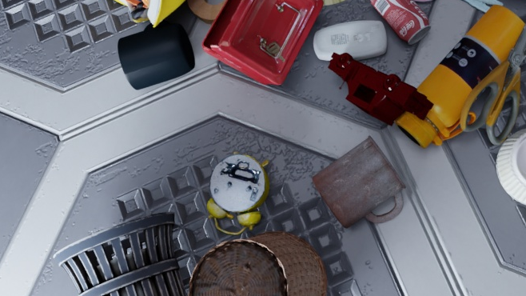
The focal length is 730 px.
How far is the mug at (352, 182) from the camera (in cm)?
104.5
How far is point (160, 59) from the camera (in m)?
1.10
